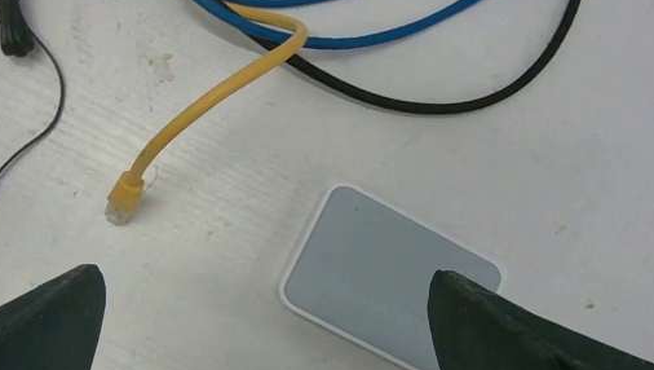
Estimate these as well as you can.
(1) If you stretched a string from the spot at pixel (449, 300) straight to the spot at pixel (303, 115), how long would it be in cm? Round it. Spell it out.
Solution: Nineteen centimetres.
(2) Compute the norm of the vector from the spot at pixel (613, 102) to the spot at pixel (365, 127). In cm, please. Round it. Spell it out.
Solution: Fifteen centimetres.
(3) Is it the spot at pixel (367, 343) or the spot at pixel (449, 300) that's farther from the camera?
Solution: The spot at pixel (367, 343).
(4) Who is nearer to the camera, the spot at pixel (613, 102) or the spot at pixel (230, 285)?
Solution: The spot at pixel (230, 285).
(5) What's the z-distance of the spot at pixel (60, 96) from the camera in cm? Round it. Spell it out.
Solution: Twenty-eight centimetres.
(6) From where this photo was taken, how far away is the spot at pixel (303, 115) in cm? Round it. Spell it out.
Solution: Thirty-one centimetres.
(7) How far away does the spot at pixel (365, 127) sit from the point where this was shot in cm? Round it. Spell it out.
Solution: Thirty-one centimetres.
